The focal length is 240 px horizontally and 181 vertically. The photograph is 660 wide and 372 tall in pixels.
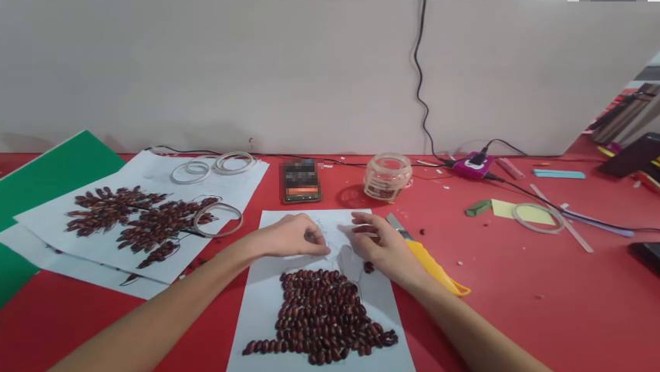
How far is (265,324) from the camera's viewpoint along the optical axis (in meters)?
0.33

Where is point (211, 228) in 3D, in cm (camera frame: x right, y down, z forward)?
(-21.2, 9.8, 43.9)

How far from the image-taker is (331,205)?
0.49 metres

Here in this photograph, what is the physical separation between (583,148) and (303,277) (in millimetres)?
896

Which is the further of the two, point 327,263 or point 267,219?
point 267,219

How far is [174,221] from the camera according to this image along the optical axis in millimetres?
448

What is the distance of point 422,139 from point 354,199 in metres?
0.27

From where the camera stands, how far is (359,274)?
15.04 inches

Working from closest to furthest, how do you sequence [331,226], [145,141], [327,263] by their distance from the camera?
[327,263], [331,226], [145,141]

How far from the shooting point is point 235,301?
1.138 feet

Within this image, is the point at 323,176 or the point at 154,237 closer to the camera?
the point at 154,237

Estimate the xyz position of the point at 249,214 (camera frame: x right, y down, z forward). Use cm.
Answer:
(-15.4, 7.2, 46.9)

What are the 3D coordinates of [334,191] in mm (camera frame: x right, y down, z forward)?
(10, 14, 518)

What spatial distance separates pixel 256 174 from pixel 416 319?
0.45m

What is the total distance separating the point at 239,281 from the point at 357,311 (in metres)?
0.18

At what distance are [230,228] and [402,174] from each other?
0.34 meters

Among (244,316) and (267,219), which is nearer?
(244,316)

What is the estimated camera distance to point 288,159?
60.2 cm

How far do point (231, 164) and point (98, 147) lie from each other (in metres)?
0.26

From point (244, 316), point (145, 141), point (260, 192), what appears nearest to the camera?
point (244, 316)

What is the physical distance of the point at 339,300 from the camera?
13.78 inches

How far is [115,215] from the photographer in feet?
1.50

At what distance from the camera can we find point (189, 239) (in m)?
0.42
